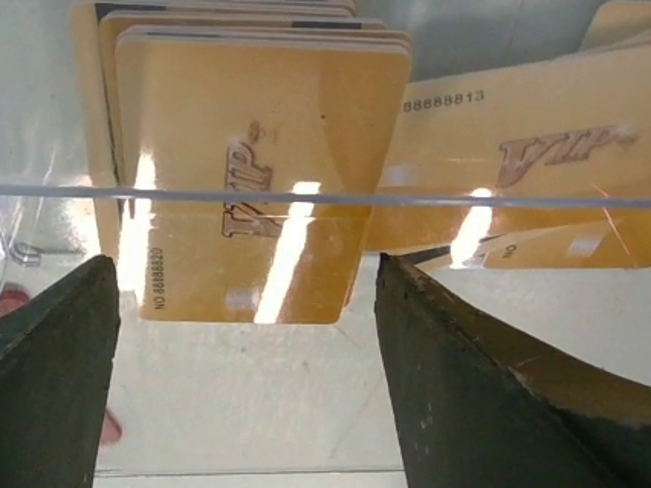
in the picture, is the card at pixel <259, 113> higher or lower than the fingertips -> higher
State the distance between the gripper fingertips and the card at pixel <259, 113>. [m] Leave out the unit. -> 0.039
